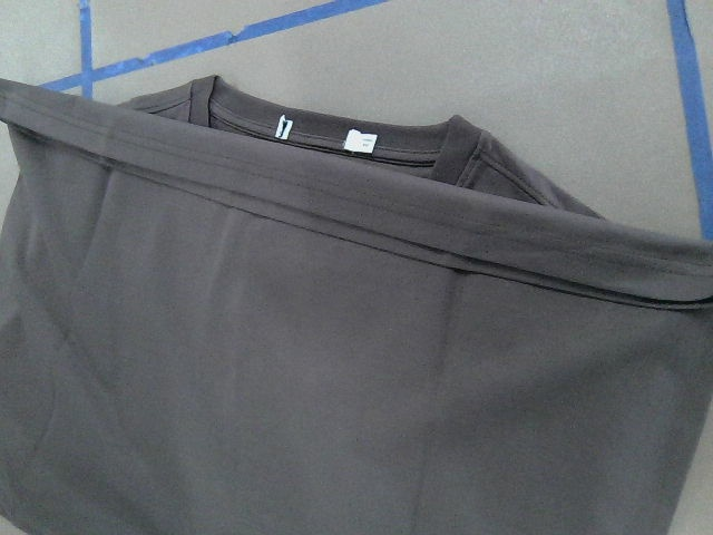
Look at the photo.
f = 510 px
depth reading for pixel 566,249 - 27.0 centimetres
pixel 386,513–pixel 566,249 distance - 17.9 centimetres
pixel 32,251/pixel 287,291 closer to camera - pixel 287,291
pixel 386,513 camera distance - 29.5 centimetres
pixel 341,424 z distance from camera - 30.6 centimetres
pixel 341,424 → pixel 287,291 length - 8.7 centimetres
